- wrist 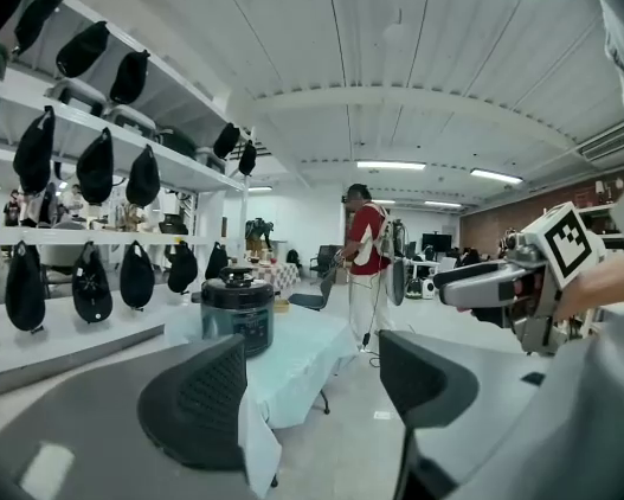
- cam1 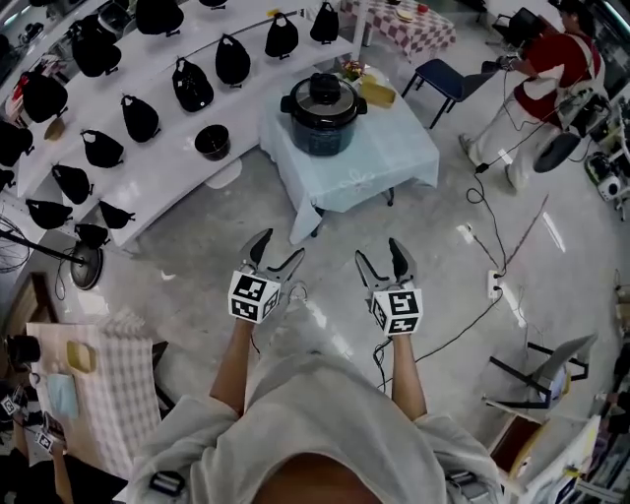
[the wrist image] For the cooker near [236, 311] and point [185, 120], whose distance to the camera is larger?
point [185, 120]
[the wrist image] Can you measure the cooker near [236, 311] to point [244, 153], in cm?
roughly 125.4 centimetres
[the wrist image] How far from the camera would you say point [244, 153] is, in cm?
roughly 125.4 centimetres
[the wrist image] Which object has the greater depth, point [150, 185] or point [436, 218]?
point [436, 218]
